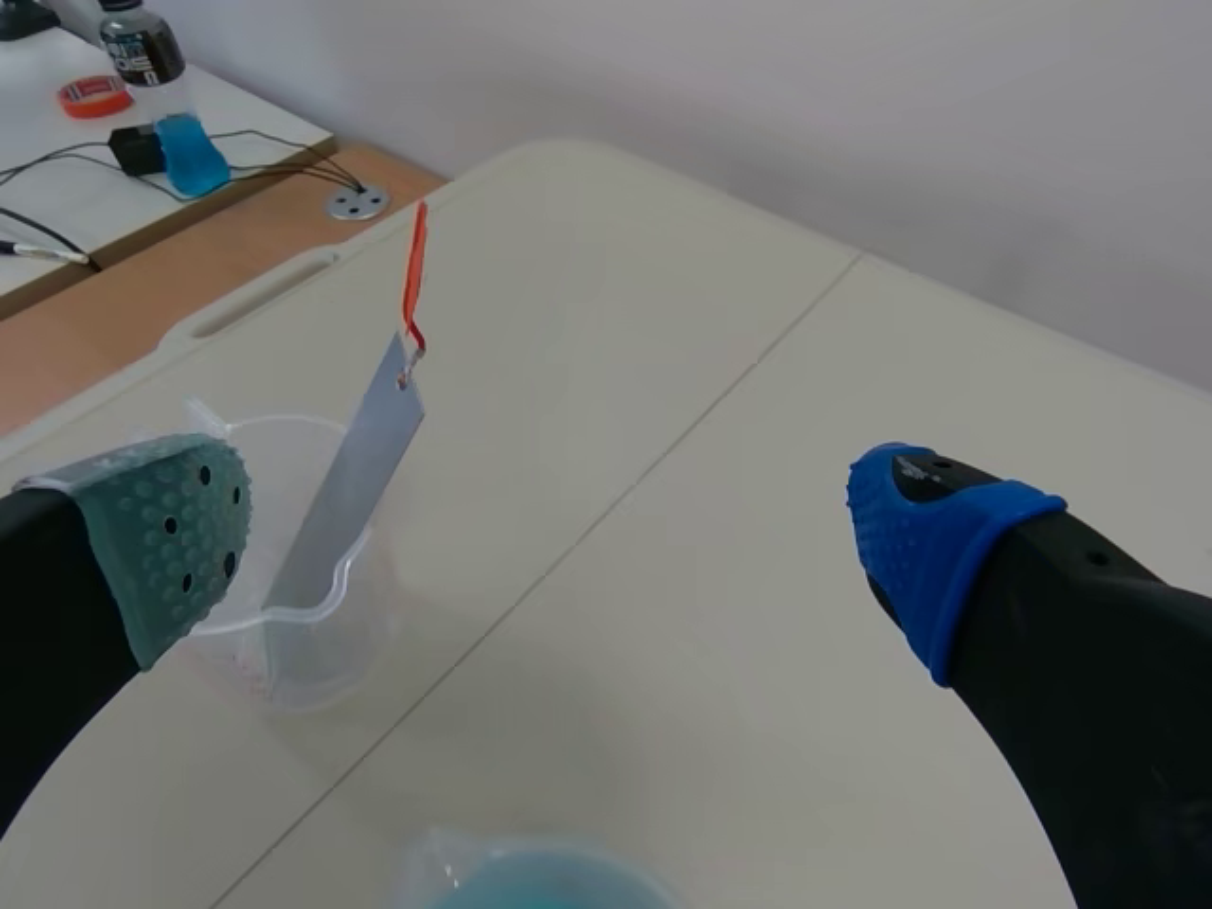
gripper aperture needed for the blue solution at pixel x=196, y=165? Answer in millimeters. It measures about 58mm.
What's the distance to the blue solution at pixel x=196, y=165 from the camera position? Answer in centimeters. That's 88.6cm.
